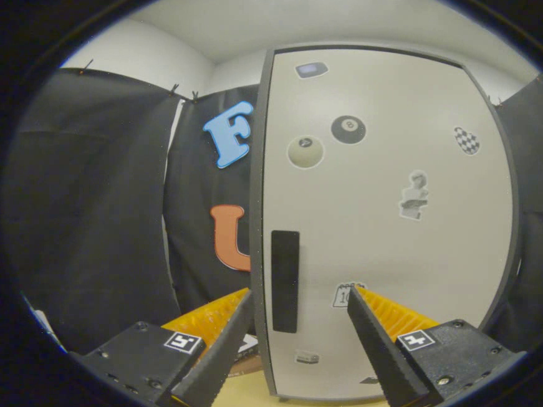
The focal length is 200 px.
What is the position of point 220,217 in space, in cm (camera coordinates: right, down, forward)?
(-25.4, 7.5, 97.0)

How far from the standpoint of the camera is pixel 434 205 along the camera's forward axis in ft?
0.603

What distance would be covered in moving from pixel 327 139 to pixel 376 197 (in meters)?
0.106

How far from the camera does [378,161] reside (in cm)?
21.6

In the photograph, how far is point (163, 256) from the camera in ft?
3.328

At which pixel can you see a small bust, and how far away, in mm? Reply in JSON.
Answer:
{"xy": [414, 196], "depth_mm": 195}

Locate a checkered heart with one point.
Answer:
[467, 140]

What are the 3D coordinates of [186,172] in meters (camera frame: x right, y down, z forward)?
(-0.501, -0.206, 1.087)

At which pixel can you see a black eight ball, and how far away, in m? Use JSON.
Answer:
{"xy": [348, 129], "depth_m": 0.232}

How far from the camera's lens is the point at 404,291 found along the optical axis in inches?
7.42

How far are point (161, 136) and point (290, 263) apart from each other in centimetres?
119.6

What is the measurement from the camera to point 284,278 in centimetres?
25.5

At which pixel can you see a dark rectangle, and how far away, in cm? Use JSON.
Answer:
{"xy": [312, 68], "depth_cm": 25.8}

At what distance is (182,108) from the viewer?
3.827 feet

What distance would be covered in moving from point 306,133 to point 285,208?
0.121m

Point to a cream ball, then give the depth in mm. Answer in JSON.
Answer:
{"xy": [305, 151], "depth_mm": 255}

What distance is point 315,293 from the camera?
236 millimetres

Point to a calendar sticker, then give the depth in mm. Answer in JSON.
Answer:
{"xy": [343, 295], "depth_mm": 221}

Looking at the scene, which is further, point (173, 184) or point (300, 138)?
point (173, 184)

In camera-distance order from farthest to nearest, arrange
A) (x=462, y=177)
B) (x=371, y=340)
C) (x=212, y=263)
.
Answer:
(x=212, y=263)
(x=462, y=177)
(x=371, y=340)

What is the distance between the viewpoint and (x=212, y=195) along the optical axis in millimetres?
1000

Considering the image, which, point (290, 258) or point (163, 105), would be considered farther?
point (163, 105)

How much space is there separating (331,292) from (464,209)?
21.8cm
